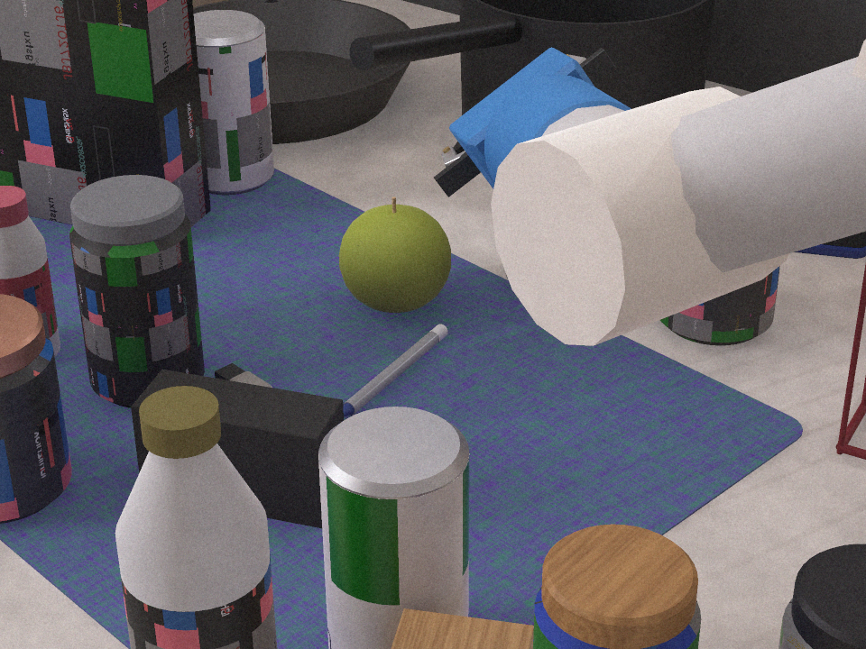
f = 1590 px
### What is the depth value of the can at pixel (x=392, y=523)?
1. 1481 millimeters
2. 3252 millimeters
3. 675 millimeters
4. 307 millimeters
3. 675 millimeters

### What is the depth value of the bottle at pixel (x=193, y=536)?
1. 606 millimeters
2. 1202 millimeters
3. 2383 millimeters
1. 606 millimeters

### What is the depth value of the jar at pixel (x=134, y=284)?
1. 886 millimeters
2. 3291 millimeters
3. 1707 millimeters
1. 886 millimeters

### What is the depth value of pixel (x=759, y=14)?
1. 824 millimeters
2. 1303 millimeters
2. 1303 millimeters

